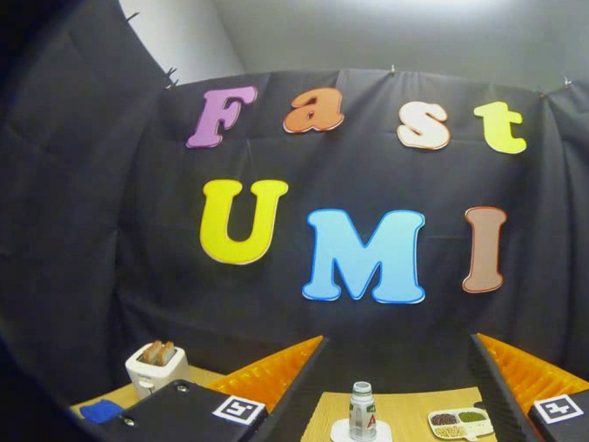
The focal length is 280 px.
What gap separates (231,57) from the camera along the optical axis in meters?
1.876

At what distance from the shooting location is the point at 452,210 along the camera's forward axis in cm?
68.6

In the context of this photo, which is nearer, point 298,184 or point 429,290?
point 429,290

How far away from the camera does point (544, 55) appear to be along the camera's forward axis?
3.232 feet

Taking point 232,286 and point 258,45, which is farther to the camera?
point 258,45

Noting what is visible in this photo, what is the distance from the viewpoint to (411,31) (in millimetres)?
1330

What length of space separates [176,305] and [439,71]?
2.129 m

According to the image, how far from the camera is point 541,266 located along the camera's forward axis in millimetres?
558

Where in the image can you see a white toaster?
(157, 374)

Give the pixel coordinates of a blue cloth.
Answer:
(100, 411)

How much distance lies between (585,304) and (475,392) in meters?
0.456

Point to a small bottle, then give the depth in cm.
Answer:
(362, 411), 43.9 cm

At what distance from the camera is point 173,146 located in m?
0.954

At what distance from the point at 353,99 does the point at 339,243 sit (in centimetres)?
52.4

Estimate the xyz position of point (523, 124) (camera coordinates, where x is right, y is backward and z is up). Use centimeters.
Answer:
(71.6, -66.8, 39.2)

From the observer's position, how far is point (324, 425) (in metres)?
0.535

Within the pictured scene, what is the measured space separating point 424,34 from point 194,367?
2.261 metres

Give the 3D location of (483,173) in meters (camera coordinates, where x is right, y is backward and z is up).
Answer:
(0.528, -0.677, 0.166)

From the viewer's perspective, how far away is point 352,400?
456 millimetres

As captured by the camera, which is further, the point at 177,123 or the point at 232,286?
the point at 177,123

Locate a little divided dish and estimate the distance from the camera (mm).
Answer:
(461, 424), 421 mm
